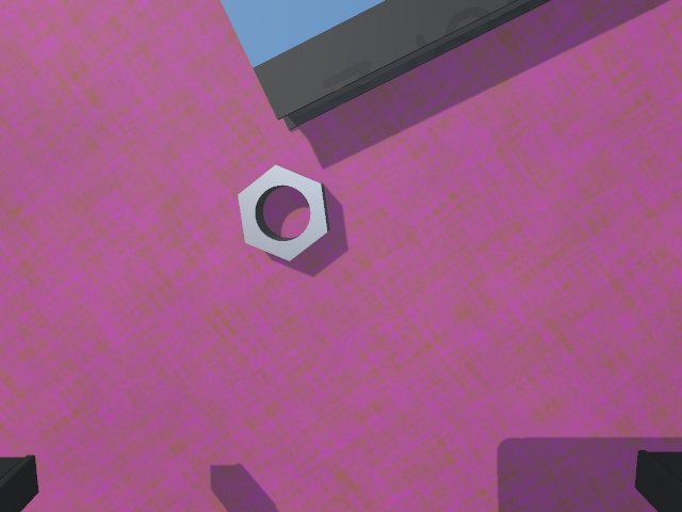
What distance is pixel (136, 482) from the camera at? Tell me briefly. Pixel (136, 482) sits about 14.1 cm away.
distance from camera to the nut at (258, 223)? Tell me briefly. The depth is 12.3 cm.
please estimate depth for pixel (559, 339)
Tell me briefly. The depth is 13.2 cm.
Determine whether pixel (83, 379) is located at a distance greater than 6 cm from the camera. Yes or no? yes
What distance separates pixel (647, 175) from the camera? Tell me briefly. About 12.7 cm from the camera.
